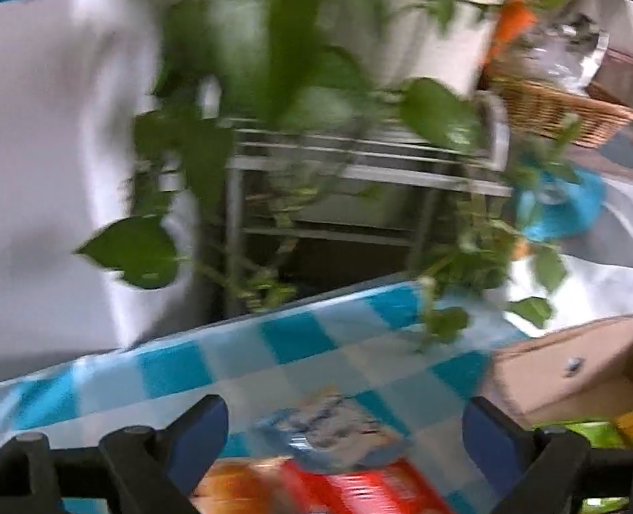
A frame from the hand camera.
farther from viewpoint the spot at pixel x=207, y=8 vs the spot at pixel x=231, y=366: the spot at pixel x=231, y=366
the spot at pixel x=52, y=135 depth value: 0.284 metres
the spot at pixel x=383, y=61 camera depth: 0.290 metres
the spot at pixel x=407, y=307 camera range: 0.479 metres
